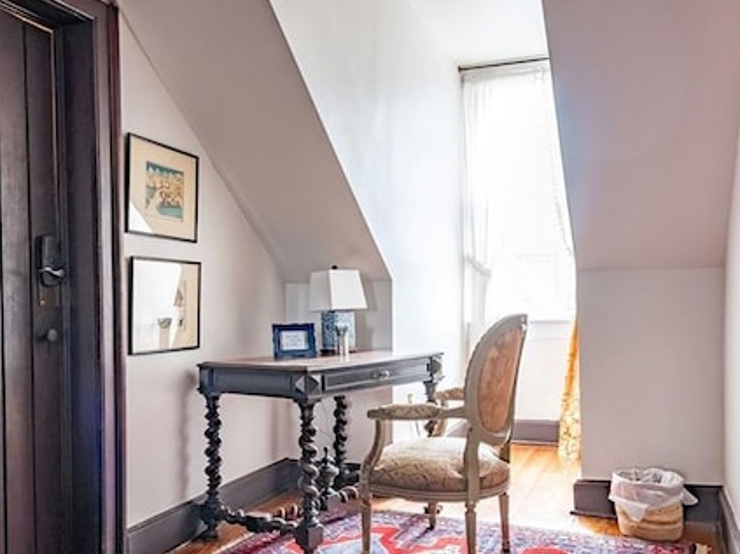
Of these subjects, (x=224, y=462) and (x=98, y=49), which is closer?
(x=98, y=49)

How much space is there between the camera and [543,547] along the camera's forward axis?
9.82ft

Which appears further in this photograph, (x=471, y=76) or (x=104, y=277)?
(x=471, y=76)

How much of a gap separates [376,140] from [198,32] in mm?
1120

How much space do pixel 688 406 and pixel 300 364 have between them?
66.1 inches

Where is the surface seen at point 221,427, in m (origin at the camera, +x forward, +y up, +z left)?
(3.30, -0.65, 0.64)

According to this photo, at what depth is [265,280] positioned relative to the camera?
376 centimetres

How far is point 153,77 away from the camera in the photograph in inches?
117

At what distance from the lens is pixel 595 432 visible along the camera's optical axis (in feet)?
11.4

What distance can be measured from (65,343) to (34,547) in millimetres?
690

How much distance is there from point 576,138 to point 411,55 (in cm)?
163

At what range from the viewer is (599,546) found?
302cm

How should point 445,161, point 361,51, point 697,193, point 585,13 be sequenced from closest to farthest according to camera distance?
point 585,13 → point 697,193 → point 361,51 → point 445,161

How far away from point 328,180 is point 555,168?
227cm

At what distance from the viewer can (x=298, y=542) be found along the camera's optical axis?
9.31 feet

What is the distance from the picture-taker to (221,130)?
3171 mm

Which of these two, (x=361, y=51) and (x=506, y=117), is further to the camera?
(x=506, y=117)

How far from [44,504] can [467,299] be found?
324cm

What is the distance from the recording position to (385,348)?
382 cm

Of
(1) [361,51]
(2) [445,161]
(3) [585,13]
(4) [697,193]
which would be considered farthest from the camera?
(2) [445,161]

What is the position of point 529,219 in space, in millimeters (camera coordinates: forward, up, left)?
(5196, 381, -1048)

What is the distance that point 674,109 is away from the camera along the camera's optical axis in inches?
106

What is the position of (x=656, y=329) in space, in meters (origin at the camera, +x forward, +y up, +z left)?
(3.39, -0.23, -1.23)
